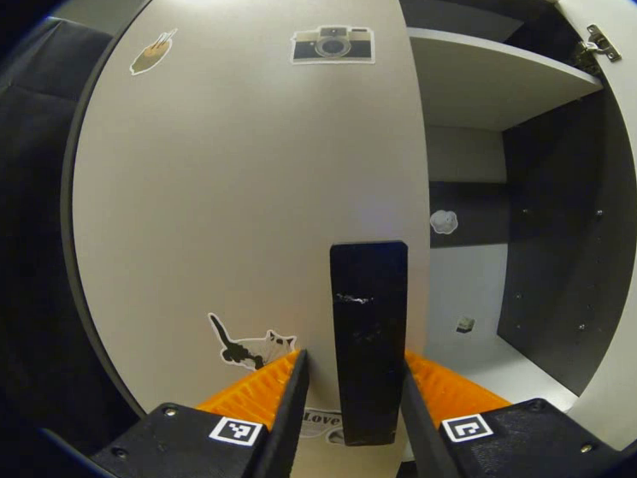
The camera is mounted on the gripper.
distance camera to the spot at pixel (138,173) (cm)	13
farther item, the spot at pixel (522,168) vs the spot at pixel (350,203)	spot at pixel (522,168)
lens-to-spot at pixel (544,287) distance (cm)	29
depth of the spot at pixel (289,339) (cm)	14
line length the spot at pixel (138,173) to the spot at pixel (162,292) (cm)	8
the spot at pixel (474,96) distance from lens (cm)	23
